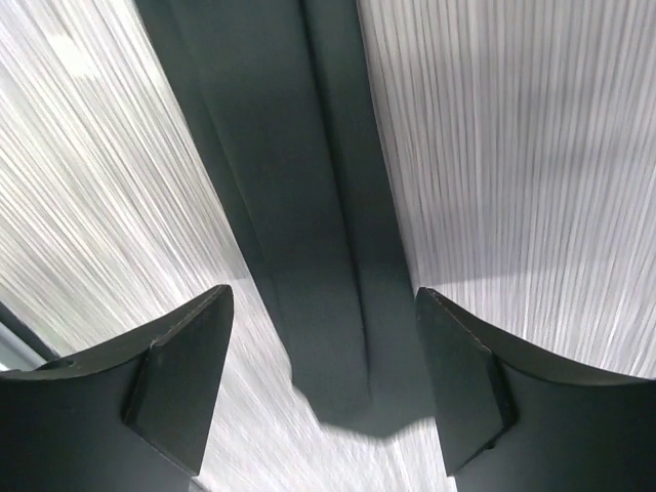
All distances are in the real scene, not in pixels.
Going straight from the spot at pixel (291, 397) to the spot at pixel (545, 223) covers 15.7 centimetres.
The estimated depth of the spot at pixel (145, 99) from the camera is 11.7 centimetres.
From the lens, the spot at pixel (583, 59) is about 10.5 centimetres away.
Comparing the spot at pixel (569, 382) with the spot at pixel (482, 379), the object at greater depth is the spot at pixel (482, 379).
